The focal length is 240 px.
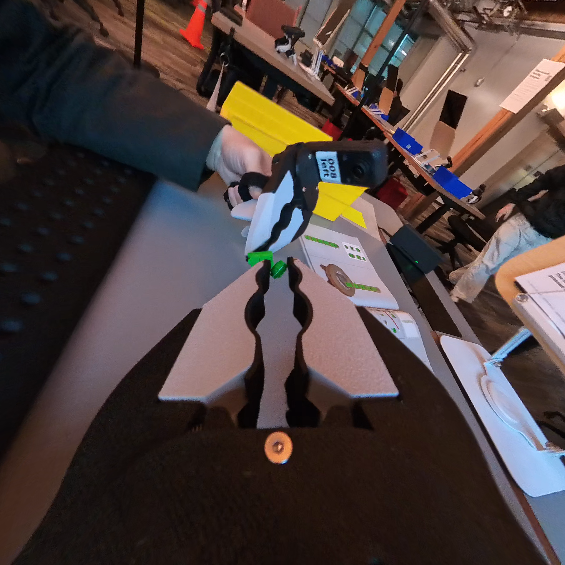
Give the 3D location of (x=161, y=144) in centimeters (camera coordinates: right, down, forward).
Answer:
(-14.1, -16.1, 27.5)

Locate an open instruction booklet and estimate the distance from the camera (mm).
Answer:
(345, 269), 432 mm

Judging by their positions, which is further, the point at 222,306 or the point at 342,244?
the point at 342,244

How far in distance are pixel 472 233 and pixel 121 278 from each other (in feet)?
10.923

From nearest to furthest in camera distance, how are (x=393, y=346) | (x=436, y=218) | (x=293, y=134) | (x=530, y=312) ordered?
(x=393, y=346)
(x=530, y=312)
(x=293, y=134)
(x=436, y=218)

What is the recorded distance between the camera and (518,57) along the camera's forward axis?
14.544 ft

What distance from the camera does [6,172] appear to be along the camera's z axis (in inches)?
10.26

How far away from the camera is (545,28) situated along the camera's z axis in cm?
373.5

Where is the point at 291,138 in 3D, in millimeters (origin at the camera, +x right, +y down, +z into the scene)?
(22, -345, 568)

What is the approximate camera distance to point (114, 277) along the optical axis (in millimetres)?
223

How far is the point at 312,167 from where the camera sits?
28.4 centimetres

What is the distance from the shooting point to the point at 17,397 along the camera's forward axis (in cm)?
13.8

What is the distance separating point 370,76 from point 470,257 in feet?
12.543

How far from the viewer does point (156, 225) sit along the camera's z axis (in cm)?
28.6

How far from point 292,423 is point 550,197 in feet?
8.075

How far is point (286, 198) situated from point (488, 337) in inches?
118.33

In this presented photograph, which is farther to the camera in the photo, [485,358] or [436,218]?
[436,218]

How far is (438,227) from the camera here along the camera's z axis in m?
4.192
